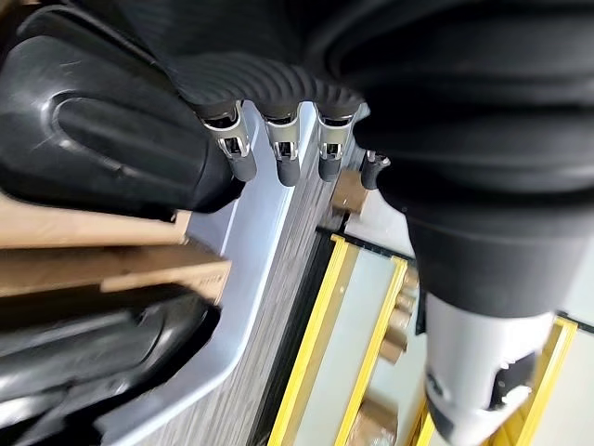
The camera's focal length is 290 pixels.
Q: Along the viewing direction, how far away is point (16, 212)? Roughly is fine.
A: 28 cm.
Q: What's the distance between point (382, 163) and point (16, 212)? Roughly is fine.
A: 35 cm.
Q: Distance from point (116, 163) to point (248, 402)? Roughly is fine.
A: 136 cm.
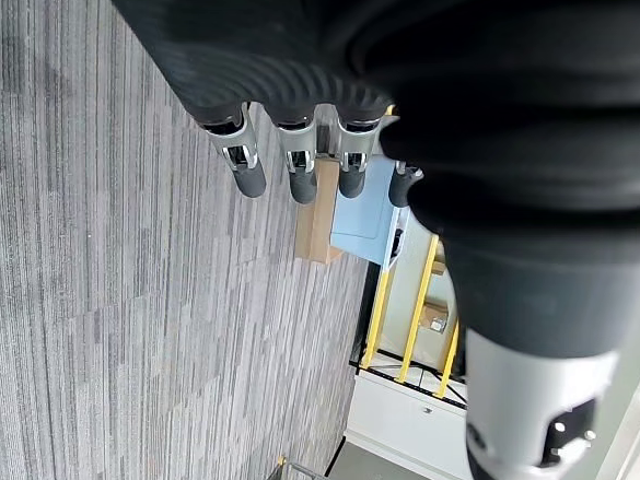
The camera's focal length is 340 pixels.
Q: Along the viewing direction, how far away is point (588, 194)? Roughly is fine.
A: 5 cm.
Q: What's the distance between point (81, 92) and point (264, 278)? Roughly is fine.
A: 80 cm.
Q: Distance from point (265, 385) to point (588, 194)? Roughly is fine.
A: 156 cm.
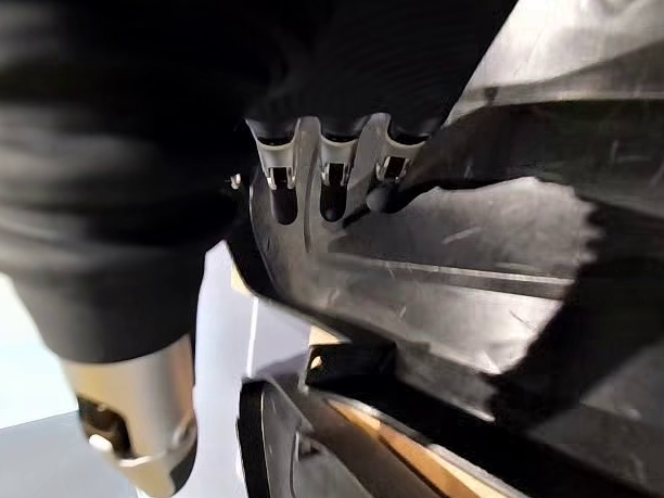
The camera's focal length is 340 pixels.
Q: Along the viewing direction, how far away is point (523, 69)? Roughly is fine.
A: 13 cm.
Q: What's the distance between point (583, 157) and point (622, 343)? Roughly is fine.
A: 6 cm.
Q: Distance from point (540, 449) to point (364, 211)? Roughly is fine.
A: 13 cm.
